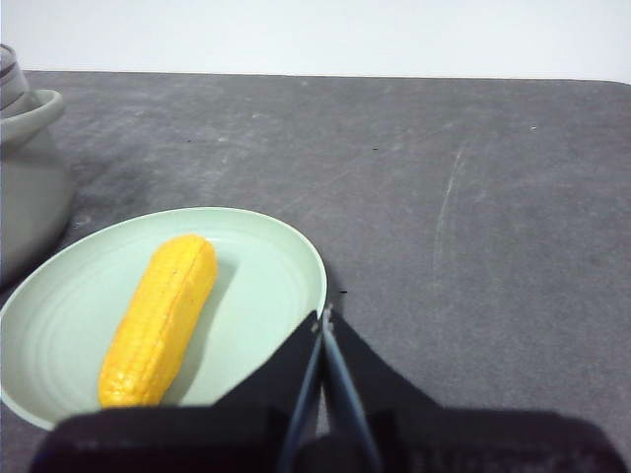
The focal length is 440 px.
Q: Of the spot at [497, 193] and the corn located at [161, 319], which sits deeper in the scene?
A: the spot at [497, 193]
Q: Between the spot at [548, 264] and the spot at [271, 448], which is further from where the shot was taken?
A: The spot at [548, 264] sits farther back.
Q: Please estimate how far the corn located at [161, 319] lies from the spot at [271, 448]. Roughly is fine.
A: Best guess: 8 in.
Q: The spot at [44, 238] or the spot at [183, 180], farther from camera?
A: The more distant is the spot at [183, 180].
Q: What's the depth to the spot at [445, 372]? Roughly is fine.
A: Its depth is about 10 in.
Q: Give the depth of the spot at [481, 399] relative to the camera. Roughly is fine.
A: The spot at [481, 399] sits about 10 in away.
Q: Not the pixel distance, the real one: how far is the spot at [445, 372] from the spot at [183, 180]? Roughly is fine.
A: It comes to 13 in.
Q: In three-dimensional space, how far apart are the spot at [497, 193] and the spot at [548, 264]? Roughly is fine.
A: The distance is about 4 in.
